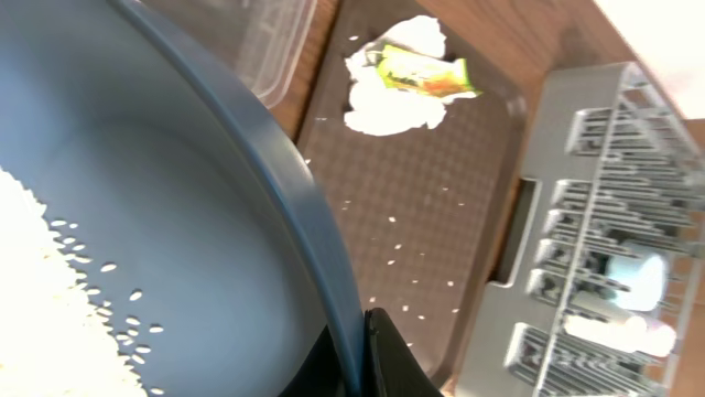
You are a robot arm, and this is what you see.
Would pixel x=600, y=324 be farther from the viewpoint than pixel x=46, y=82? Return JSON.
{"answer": true}
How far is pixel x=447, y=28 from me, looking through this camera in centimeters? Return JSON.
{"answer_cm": 40}
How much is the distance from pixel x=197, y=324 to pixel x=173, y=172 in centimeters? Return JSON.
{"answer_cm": 6}
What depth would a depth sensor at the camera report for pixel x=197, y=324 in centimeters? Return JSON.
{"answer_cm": 13}
